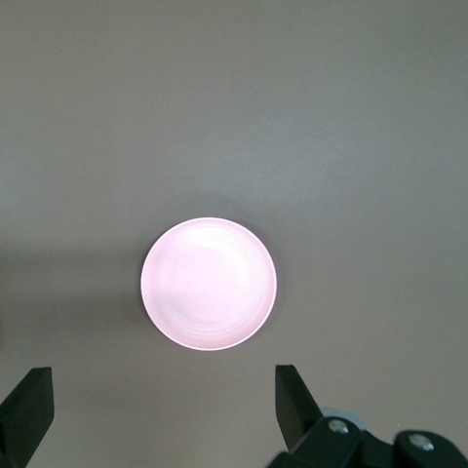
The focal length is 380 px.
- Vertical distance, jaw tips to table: 40.7 cm
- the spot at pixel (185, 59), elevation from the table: 0.0 cm
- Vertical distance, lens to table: 56.4 cm
